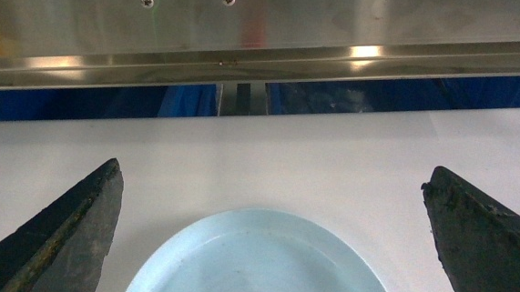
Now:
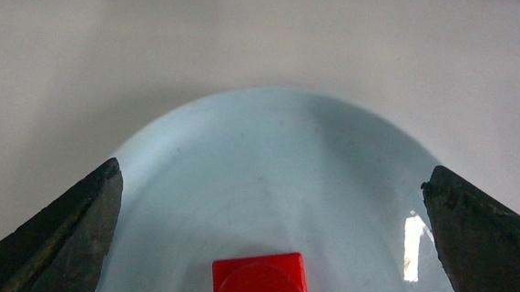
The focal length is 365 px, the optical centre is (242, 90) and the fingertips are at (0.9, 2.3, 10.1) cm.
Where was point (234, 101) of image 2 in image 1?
[215, 221]
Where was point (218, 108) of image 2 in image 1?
[205, 228]
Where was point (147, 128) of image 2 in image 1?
[161, 247]
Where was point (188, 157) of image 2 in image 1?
[188, 265]
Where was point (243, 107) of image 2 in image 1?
[222, 225]
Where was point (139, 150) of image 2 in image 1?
[156, 264]
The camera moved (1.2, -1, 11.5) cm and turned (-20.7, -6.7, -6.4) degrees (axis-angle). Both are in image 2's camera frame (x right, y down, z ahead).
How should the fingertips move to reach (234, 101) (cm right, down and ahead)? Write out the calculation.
Same point in image 1: (215, 221)
Lens distortion: small
Without the rotation = (215, 221) rotated by (20.7, 6.7, 6.4) degrees = (252, 83)
Shift in x = 252 - 234 = 18 px
Pixels from centre = 252 - 242 = 10 px
Depth = (focal length * move right - pixels from centre * move ahead) / shift = (365 * 1.2 - 10 * 11.5) / 18 = (438 - 115) / 18 = 323 / 18 = 17.9 cm
Right of the camera = (x - centre x) * depth / focal length = (234 - 242) * 17.9 / 365 = -0.4 cm
Down from the camera = (y - centre y) * depth / focal length = (101 - 90) * 17.9 / 365 = 0.5 cm
Offset = (right, down, depth) - fingertips = (-0.4, 0.5, 17.9) - (0.9, 2.3, 10.1) = (-1.3, -1.8, 7.8) cm
Between the fingers? no
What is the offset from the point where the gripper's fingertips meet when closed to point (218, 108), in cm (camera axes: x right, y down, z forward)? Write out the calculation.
Same point in image 1: (205, 228)
Lens distortion: small
Without the rotation = (205, 228) rotated by (20.7, 6.7, 6.4) degrees = (242, 88)
Shift in x = 242 - 218 = 24 px
Pixels from centre = 242 - 242 = 0 px
Depth = (focal length * move right - pixels from centre * move ahead) / shift = (365 * 1.2 - 0 * 11.5) / 24 = (438 - 0) / 24 = 438 / 24 = 18.2 cm
Right of the camera = (x - centre x) * depth / focal length = (218 - 242) * 18.2 / 365 = -1.2 cm
Down from the camera = (y - centre y) * depth / focal length = (108 - 90) * 18.2 / 365 = 0.9 cm
Offset = (right, down, depth) - fingertips = (-1.2, 0.9, 18.2) - (0.9, 2.3, 10.1) = (-2.1, -1.4, 8.1) cm
Between the fingers? no
